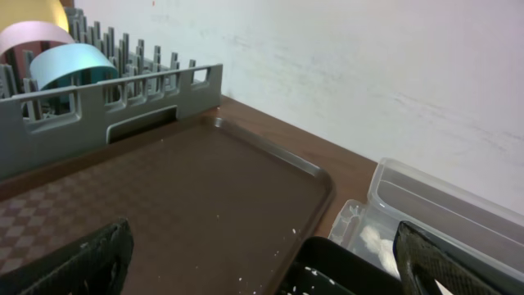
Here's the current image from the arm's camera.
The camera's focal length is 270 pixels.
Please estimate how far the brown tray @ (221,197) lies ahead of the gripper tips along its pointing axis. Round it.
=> 23 centimeters
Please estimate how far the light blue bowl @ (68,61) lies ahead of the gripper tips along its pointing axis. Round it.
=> 31 centimeters
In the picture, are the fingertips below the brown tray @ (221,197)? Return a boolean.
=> true
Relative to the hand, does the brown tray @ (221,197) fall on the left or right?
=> left
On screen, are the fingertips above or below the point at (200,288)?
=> above
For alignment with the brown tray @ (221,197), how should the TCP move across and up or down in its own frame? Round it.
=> 5 centimeters left, then 14 centimeters down
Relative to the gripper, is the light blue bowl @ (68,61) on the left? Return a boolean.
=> true
